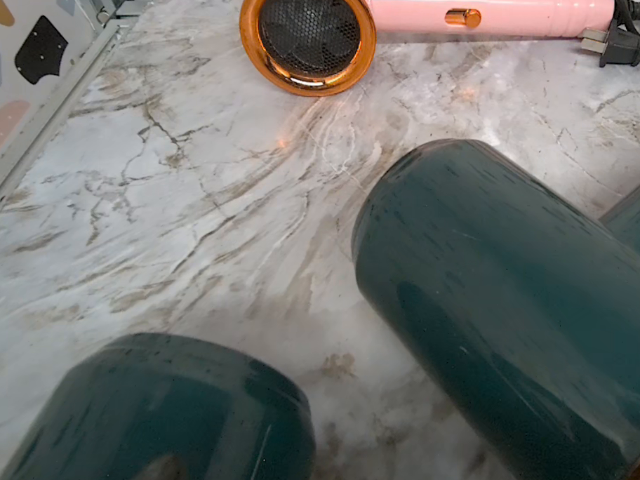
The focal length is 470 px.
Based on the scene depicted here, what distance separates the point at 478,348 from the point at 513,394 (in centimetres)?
1.4

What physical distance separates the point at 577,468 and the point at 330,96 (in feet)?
0.790

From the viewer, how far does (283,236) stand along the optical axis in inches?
9.37

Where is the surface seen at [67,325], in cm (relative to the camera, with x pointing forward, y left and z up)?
(23.3, 10.2, -3.2)

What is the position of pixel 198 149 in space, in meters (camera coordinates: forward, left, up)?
(0.289, 0.065, 0.049)

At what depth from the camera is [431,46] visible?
31.2 centimetres

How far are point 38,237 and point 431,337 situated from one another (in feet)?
0.694

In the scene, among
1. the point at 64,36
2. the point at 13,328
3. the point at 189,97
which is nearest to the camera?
the point at 13,328

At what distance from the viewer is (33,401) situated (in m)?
0.215

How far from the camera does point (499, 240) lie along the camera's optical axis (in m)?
0.131

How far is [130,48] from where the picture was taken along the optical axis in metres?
0.368

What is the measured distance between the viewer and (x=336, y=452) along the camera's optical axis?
175 millimetres

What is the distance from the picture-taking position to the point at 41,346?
0.229 meters

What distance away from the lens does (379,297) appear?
0.526ft

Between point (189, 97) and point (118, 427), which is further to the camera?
point (189, 97)

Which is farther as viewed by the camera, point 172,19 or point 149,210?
point 172,19

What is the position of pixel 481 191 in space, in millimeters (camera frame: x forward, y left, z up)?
(142, -52, 14)

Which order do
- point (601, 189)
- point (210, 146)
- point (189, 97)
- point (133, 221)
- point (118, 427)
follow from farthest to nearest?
1. point (189, 97)
2. point (210, 146)
3. point (133, 221)
4. point (601, 189)
5. point (118, 427)

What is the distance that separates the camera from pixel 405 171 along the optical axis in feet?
0.511

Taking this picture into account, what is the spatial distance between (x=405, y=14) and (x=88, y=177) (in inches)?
7.88

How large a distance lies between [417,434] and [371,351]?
0.115 feet

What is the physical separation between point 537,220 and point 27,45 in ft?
1.384

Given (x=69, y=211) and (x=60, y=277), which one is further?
(x=69, y=211)
